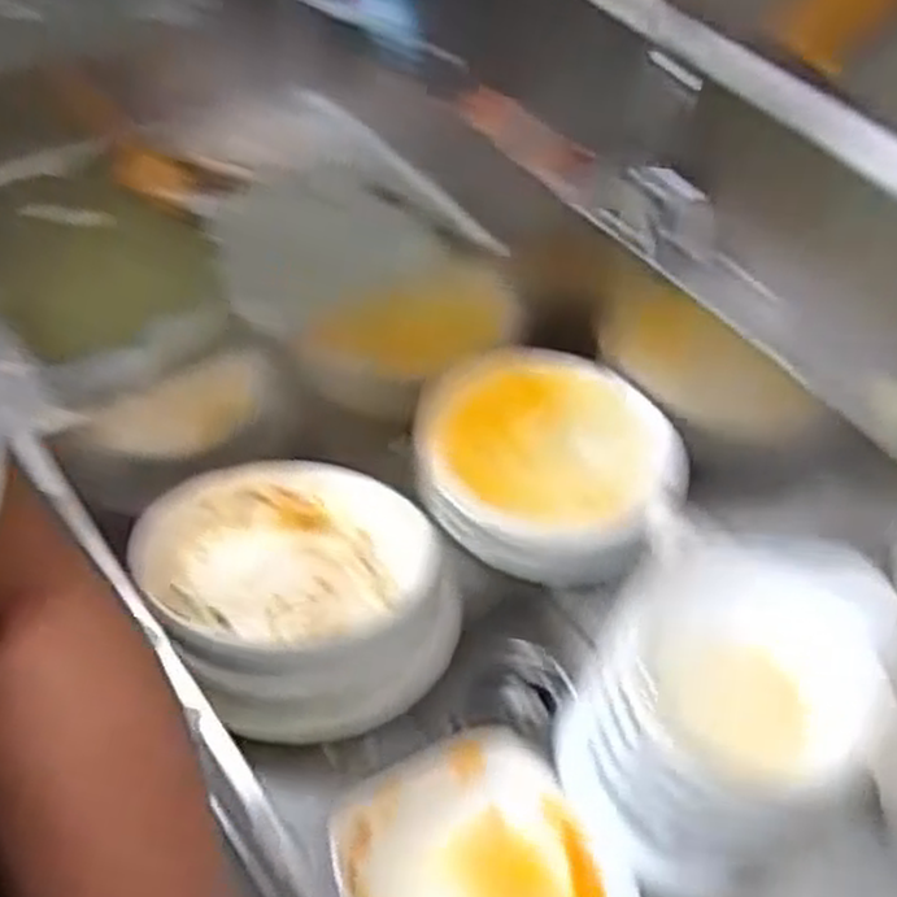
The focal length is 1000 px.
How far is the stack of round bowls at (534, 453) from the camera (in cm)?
95.4
